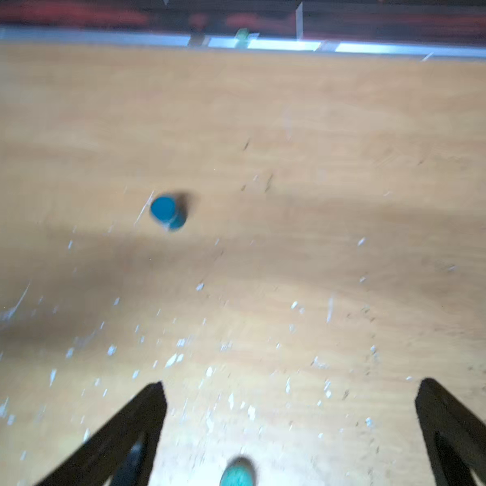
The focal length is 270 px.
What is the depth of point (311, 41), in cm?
47.7
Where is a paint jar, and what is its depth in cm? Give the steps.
Position in the image: (167, 208)
Opposite edges: (159, 222), (180, 201)
Size in the image = sqrt((180 - 159)^2 + (222 - 201)^2) = 30 px
Physical size ≈ 3.5 cm
Distance from the camera = focal length * physical size / size in the image = 270 * 3.5 / 30 = 31.5 cm
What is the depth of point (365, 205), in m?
0.359
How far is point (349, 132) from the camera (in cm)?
40.1
